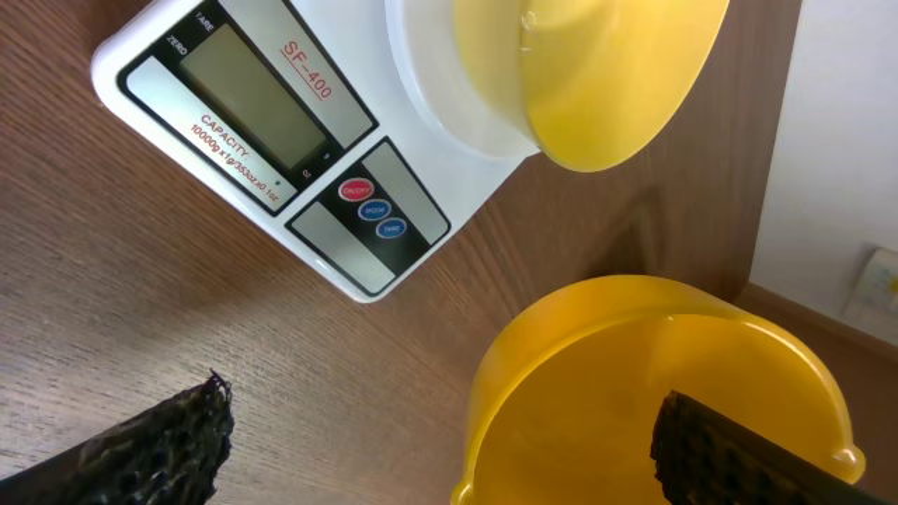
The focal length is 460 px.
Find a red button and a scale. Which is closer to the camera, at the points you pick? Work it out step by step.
Red button: at (357, 190), depth ≈ 19.3 cm
Scale: at (323, 117), depth ≈ 16.8 cm
Comparison: 16.8 < 19.3
Closer to the camera: scale
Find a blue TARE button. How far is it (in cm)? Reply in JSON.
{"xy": [390, 226], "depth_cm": 21.4}
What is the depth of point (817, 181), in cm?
58.2
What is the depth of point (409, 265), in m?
0.23
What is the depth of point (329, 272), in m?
0.21
